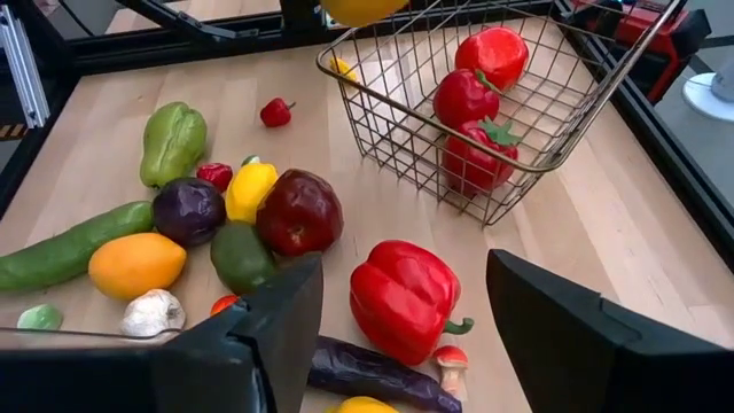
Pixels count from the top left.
| depth reading for the point at (615, 115) | 423 millimeters |
| distance from the point at (395, 243) to the point at (193, 317) | 197 millimeters |
| camera range gap the point at (345, 61) over the point at (193, 317) | 192 millimeters |
